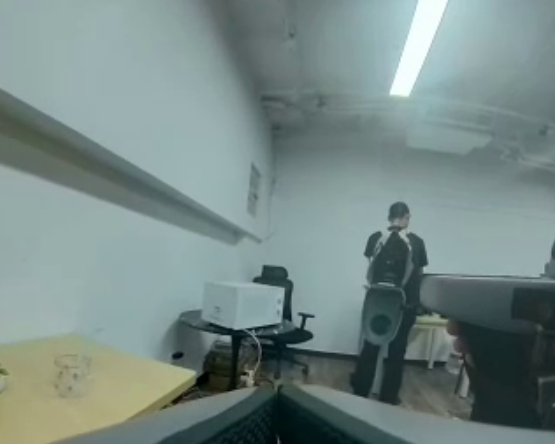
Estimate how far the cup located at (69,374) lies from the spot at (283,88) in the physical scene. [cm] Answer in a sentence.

A string stretched from the spot at (283,88) to the cup located at (69,374) would measure 302.8 cm.

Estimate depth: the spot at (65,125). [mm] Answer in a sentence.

Seen from the camera, the spot at (65,125) lies at a depth of 720 mm.

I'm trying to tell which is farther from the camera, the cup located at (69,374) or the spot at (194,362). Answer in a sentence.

Between the spot at (194,362) and the cup located at (69,374), the one that lies farther from the camera is the spot at (194,362).

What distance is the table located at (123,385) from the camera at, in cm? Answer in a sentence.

The distance between the lens and the table located at (123,385) is 56.4 cm.

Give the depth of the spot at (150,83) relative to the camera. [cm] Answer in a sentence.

From the lens, the spot at (150,83) is about 113.3 cm away.

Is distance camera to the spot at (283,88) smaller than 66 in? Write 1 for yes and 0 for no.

0

